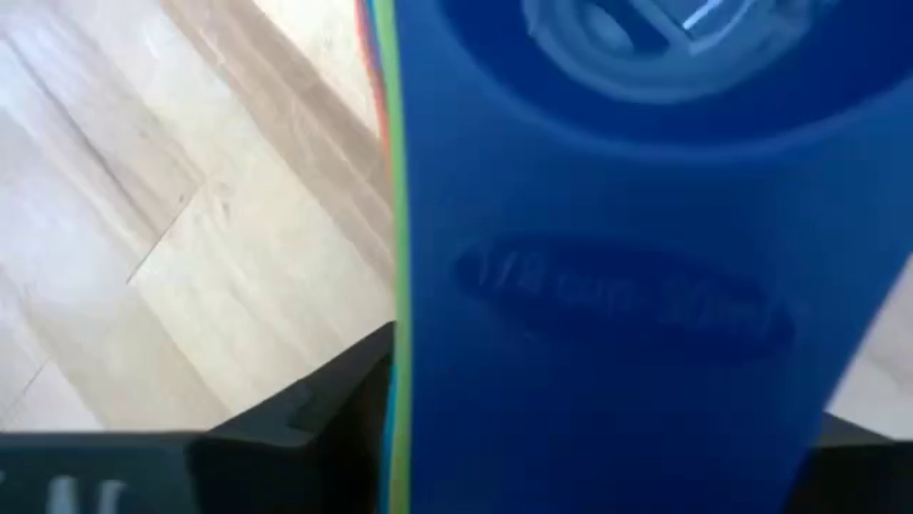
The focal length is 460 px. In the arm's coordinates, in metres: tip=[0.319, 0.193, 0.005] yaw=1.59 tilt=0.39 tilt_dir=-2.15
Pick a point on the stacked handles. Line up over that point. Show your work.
Stacked handles: pixel (427, 356)
Spot straight below the gripper: (503, 338)
Gap right in the image ~ 0.004 m
Gap up in the image ~ 0.015 m (as if seen from straight overhead; perspective puts the point's pixel below the landing spot)
Image right, in the arm's axes = (cos(yaw), sin(yaw)) = (cos(1.59), sin(1.59)) = (-0.019, 1.000)
Image up, in the arm's axes = (-sin(yaw), cos(yaw)) = (-1.000, -0.019)
Move = gap right * image right + gap up * image up = 0.004 * (-0.019, 1.000) + 0.015 * (-1.000, -0.019) = (-0.015, 0.004) m
Target = tip + move = (0.319, 0.193) + (-0.015, 0.004) = (0.304, 0.197) m
Distance to move = sqrt((-0.015)**2 + 0.004**2) = 0.016 m
Lined up already (within 0.02 m)? 0.016 < 0.02, so yes
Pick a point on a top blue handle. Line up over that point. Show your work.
Top blue handle: pixel (599, 299)
Spot straight below the gripper: (503, 338)
Gap right in the image ~ 0.023 m
Gap up in the image ~ 0.023 m
Image right, in the arm's axes = (cos(yaw), sin(yaw)) = (cos(1.59), sin(1.59)) = (-0.019, 1.000)
Image up, in the arm's axes = (-sin(yaw), cos(yaw)) = (-1.000, -0.019)
Move = gap right * image right + gap up * image up = 0.023 * (-0.019, 1.000) + 0.023 * (-1.000, -0.019) = (-0.023, 0.023) m
Target = tip + move = (0.319, 0.193) + (-0.023, 0.023) = (0.296, 0.216) m
Distance to move = sqrt((-0.023)**2 + 0.023**2) = 0.033 m
Lined up already (within 0.02 m)? 0.033 >= 0.02, so no
